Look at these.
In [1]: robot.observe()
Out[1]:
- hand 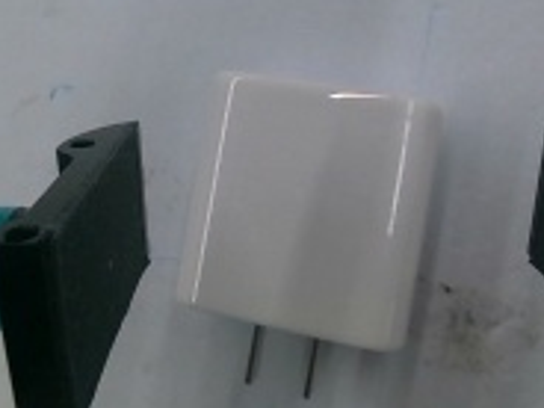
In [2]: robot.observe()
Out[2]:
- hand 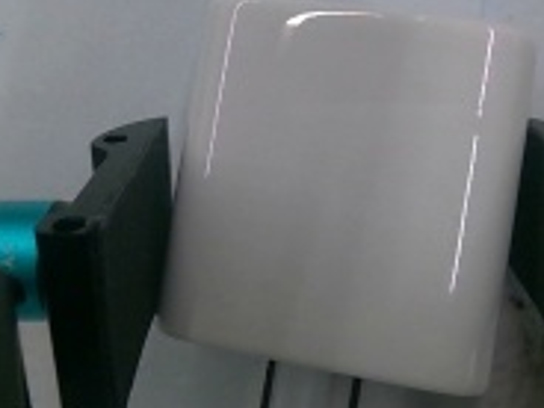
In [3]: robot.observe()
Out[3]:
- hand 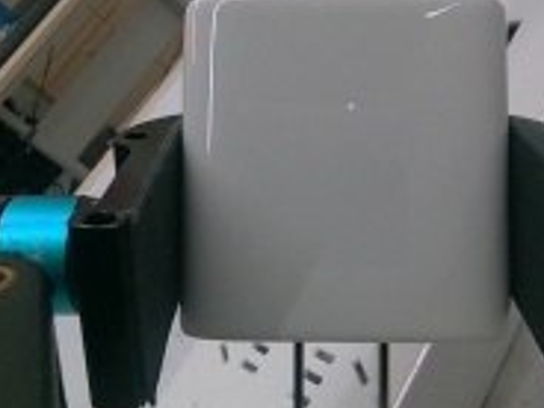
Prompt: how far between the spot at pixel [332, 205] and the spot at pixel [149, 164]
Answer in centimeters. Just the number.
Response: 2.7

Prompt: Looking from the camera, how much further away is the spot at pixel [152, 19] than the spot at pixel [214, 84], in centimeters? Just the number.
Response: 182.5

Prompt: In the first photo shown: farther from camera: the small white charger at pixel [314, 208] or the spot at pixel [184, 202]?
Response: spot at pixel [184, 202]

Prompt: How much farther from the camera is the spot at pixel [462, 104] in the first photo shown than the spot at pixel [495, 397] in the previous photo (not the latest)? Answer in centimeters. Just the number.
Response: 3.4

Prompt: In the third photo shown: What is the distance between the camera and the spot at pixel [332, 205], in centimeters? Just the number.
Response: 9.5

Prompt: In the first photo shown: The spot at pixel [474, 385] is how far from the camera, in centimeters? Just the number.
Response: 14.4

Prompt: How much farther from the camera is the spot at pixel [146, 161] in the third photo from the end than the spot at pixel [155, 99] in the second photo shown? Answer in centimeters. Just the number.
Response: 4.4

